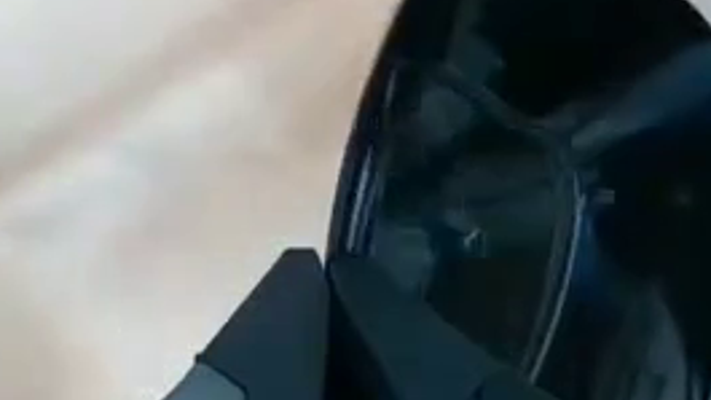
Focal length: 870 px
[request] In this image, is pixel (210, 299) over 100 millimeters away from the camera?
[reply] Yes
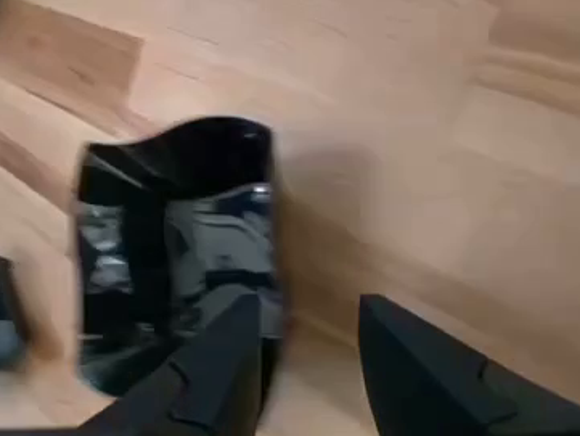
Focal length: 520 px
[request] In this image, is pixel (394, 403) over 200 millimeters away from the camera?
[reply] No
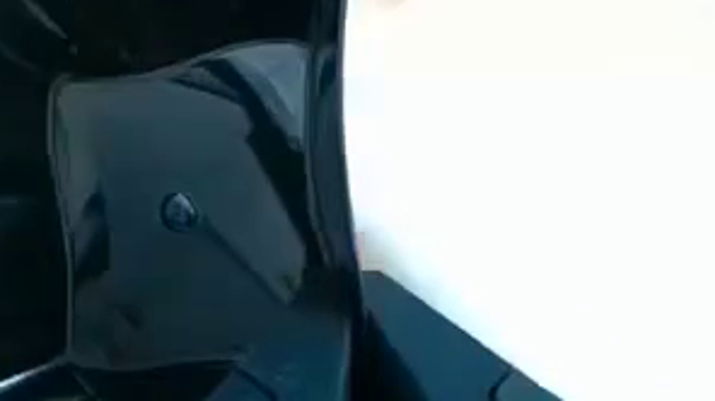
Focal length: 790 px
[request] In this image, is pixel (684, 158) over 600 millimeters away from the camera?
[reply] No
